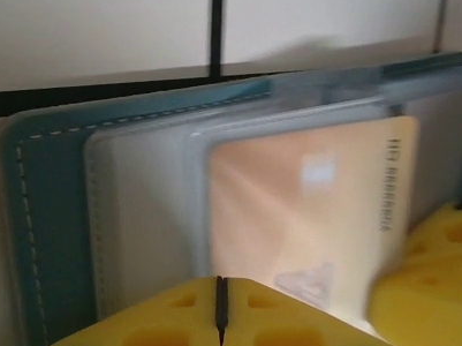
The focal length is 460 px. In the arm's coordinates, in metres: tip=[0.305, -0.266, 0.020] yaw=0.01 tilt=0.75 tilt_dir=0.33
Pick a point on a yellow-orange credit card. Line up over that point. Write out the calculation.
Yellow-orange credit card: pixel (309, 202)
Going straight down, the gripper lands at: (184, 275)
Offset right in the picture ≈ 0.023 m
Offset up in the picture ≈ 0.017 m
Picture right, in the arm's axes = (cos(yaw), sin(yaw)) = (cos(0.01), sin(0.01)) = (1.000, 0.010)
Picture up, in the arm's axes = (-sin(yaw), cos(yaw)) = (-0.010, 1.000)
Move = offset right · picture right + offset up · picture up = 0.023 · (1.000, 0.010) + 0.017 · (-0.010, 1.000) = (0.023, 0.017) m
Target = tip + move = (0.305, -0.266) + (0.023, 0.017) = (0.328, -0.249) m
Length of the move = √(0.023² + 0.017²) = 0.029 m
Lined up to begin with (within 0.02 m)? 0.029 ≥ 0.02, so no
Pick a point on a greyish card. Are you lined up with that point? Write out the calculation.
Greyish card: pixel (143, 202)
Going straight down, the gripper lands at: (184, 275)
Offset right in the picture ≈ -0.012 m
Offset up in the picture ≈ 0.023 m
Picture right, in the arm's axes = (cos(yaw), sin(yaw)) = (cos(0.01), sin(0.01)) = (1.000, 0.010)
Picture up, in the arm's axes = (-sin(yaw), cos(yaw)) = (-0.010, 1.000)
Move = offset right · picture right + offset up · picture up = -0.012 · (1.000, 0.010) + 0.023 · (-0.010, 1.000) = (-0.012, 0.023) m
Target = tip + move = (0.305, -0.266) + (-0.012, 0.023) = (0.293, -0.243) m
Length of the move = √((-0.012)² + 0.023²) = 0.026 m
Lined up (within 0.02 m)? 0.026 ≥ 0.02, so no
